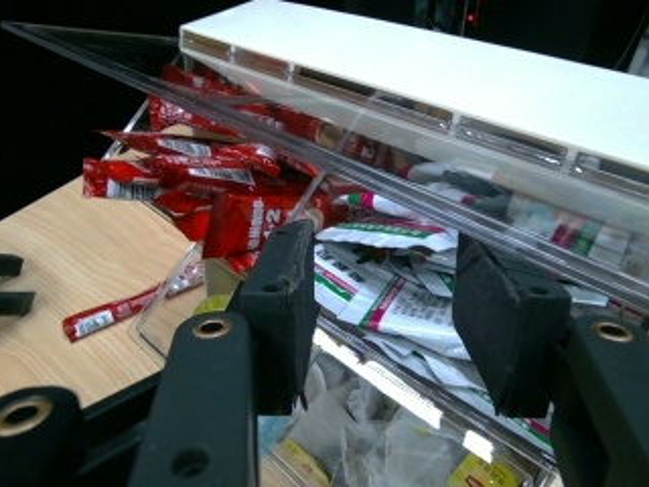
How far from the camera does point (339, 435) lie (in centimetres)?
25.7

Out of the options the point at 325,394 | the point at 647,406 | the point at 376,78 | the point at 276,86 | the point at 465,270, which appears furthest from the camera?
the point at 325,394

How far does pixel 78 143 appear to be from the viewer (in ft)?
3.405

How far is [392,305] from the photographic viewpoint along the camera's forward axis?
0.531 ft

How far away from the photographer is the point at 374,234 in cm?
17.8

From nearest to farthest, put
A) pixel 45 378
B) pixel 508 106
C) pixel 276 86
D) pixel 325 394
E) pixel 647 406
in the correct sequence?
pixel 647 406 < pixel 508 106 < pixel 276 86 < pixel 325 394 < pixel 45 378

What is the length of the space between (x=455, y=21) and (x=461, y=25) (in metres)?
0.030

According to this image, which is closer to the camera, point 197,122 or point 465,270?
point 465,270

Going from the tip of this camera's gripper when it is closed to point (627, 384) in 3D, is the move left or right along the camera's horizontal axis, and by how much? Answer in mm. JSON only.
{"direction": "right", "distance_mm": 26}

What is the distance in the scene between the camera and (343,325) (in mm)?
158

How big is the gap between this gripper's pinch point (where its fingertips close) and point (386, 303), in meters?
0.054

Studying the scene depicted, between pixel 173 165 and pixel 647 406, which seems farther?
pixel 173 165

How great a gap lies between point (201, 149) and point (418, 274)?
0.450ft

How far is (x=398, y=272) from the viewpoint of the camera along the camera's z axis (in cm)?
18.8

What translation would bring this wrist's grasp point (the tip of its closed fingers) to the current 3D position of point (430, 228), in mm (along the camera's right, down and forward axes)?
(26, -14, 56)

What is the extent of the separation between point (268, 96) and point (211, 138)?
4.9 centimetres

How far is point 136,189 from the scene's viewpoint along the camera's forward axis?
0.213 m

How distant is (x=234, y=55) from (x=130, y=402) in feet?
0.693

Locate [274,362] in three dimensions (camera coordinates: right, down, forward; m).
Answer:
(-0.009, 0.021, 0.078)

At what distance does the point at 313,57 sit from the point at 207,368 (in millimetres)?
178

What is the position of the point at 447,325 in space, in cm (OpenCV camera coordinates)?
(4.2, 2.8, 14.9)

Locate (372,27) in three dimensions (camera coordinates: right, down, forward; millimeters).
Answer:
(25, -114, 230)

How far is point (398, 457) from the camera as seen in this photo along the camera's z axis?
0.240 meters

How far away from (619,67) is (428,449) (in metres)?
1.880

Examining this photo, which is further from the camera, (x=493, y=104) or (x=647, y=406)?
(x=493, y=104)

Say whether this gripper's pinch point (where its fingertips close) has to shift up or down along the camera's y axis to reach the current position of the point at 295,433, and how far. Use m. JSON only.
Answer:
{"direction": "down", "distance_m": 0.100}

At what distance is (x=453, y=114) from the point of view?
0.165 metres
